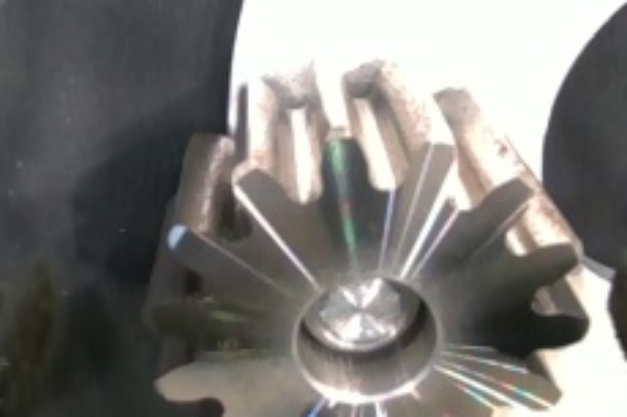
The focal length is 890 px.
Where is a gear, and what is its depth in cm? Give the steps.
Location: (350, 290)
Endpoints: (166, 225), (566, 344)
Apparent span = √((566 - 166)² + (344 - 225)²) = 417 px
Physical span ≈ 4.8 cm
Distance from the camera = focal length · physical span / apparent span = 890 · 4.8 / 417 = 10.2 cm
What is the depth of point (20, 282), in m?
0.120
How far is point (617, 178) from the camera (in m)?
0.133
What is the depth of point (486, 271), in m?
0.098
